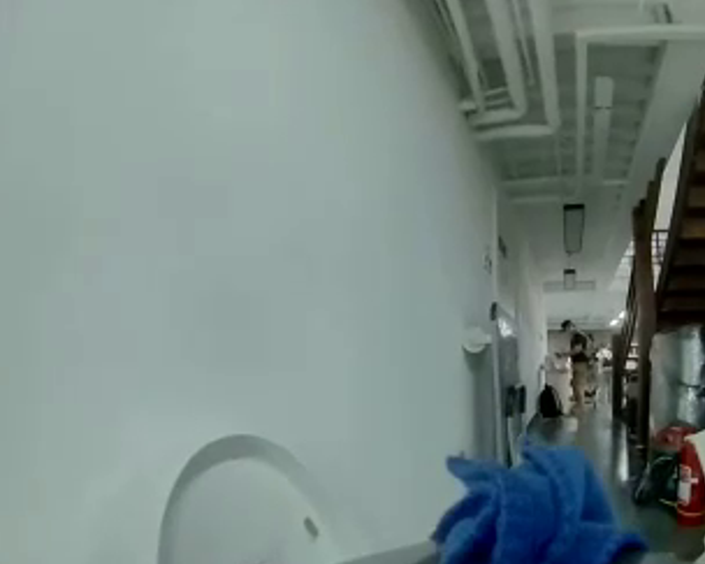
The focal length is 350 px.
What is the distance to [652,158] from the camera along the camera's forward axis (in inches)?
77.34

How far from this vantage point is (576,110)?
73.82 inches

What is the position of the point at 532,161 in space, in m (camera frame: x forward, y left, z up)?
(2.489, -1.300, 1.000)

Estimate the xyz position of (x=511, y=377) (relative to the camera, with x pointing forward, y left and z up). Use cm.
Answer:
(161.6, -78.9, -47.5)

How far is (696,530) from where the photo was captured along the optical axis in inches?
29.94

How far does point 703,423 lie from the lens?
4.188 ft

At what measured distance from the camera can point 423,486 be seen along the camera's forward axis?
1.065 metres

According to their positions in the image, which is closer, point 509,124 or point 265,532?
point 265,532

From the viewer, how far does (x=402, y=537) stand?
89.5 centimetres

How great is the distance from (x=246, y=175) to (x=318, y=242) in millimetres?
216

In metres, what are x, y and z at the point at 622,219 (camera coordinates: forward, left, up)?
(2.852, -2.584, 0.777)

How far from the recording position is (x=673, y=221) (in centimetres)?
186.7

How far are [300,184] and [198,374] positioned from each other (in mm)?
424

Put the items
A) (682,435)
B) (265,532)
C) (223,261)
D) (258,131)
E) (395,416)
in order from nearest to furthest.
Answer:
(265,532), (223,261), (258,131), (395,416), (682,435)

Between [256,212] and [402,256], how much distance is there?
58.7 centimetres

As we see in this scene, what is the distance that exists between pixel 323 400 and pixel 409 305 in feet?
1.700

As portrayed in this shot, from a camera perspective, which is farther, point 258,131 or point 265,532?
point 258,131

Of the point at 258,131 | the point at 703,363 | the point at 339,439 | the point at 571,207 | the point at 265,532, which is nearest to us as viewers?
the point at 265,532

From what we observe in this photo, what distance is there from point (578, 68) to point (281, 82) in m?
1.513

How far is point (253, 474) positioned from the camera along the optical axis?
0.510m

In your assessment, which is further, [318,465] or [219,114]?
[318,465]

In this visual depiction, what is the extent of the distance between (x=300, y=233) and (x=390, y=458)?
0.645m

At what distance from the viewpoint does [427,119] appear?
4.707 ft
